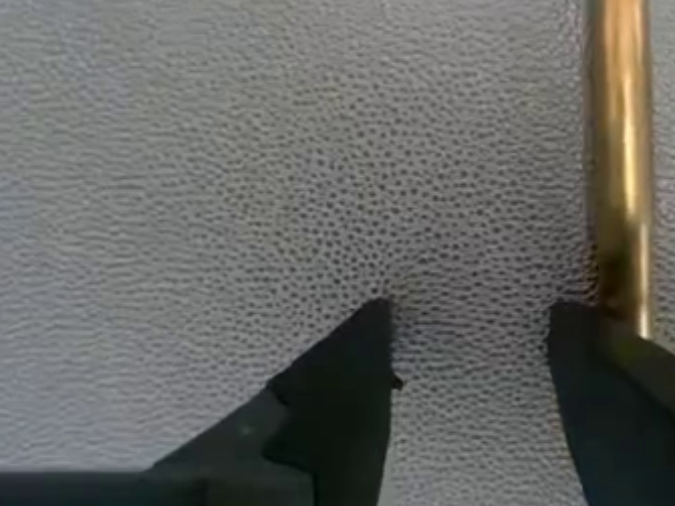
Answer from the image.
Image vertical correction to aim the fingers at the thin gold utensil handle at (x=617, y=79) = up
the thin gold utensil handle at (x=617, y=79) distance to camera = 0.11 m
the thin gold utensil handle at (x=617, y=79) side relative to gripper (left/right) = right
